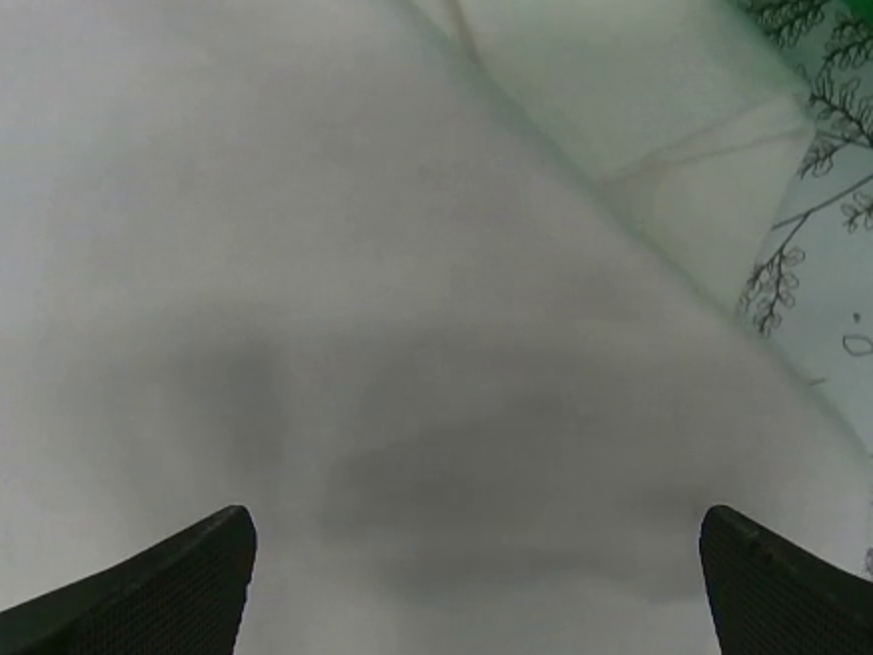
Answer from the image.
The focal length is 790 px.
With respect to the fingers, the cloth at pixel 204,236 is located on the left.
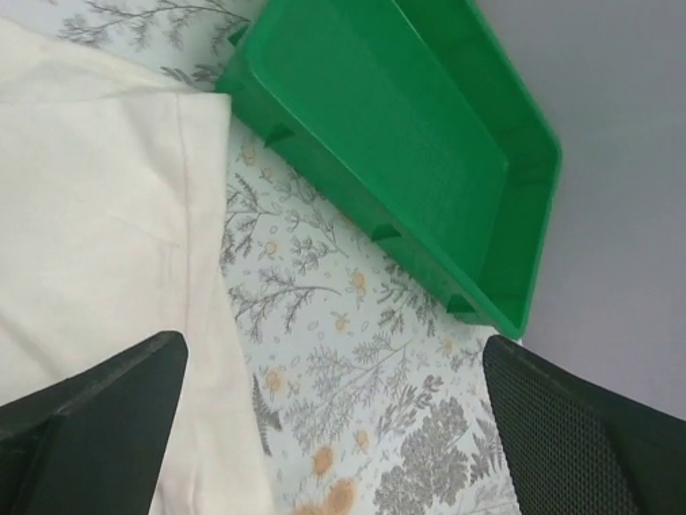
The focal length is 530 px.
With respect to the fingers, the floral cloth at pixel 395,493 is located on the right.
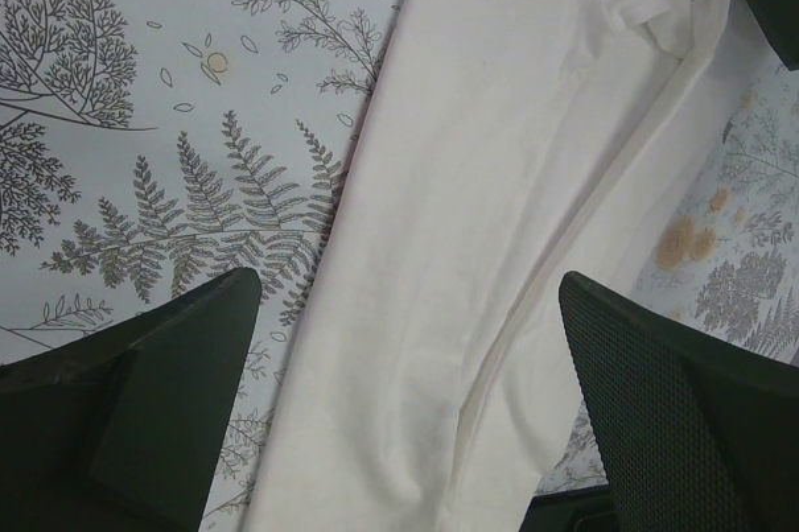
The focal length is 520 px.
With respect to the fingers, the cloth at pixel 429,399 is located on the right.
